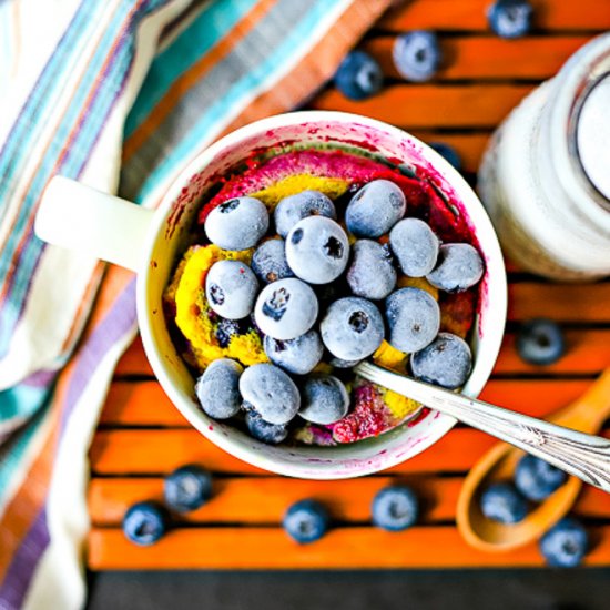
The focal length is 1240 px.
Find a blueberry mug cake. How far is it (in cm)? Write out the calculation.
Location: (322, 294)
Edge pixels: (186, 363), (464, 219)
Size in the image = sqrt((464 - 186)^2 + (363 - 219)^2) = 313 px
True size ≈ 7.4 cm
Distance from the camera = focal length * true size / size in the image = 1240 * 7.4 / 313 = 29.3 cm
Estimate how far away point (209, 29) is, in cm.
37.1
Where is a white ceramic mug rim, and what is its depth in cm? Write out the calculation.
Location: (163, 217)
Edge pixels: (170, 397), (453, 168)
Size in the image = sqrt((453 - 170)^2 + (397 - 168)^2) = 364 px
True size ≈ 8.7 cm
Distance from the camera = focal length * true size / size in the image = 1240 * 8.7 / 364 = 29.6 cm
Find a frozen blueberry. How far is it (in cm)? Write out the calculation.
Location: (317, 250)
Edge pixels: (309, 216), (324, 283)
Size in the image = sqrt((324 - 309)^2 + (283 - 216)^2) = 69 px
True size ≈ 1.5 cm
Distance from the camera = focal length * true size / size in the image = 1240 * 1.5 / 69 = 27.0 cm
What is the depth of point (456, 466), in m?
0.379
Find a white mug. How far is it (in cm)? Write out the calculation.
Location: (169, 242)
Edge pixels: (46, 192), (491, 365)
Size in the image = sqrt((491 - 46)^2 + (365 - 192)^2) = 477 px
True size ≈ 11.6 cm
Distance from the camera = focal length * true size / size in the image = 1240 * 11.6 / 477 = 30.2 cm
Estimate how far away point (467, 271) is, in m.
0.296
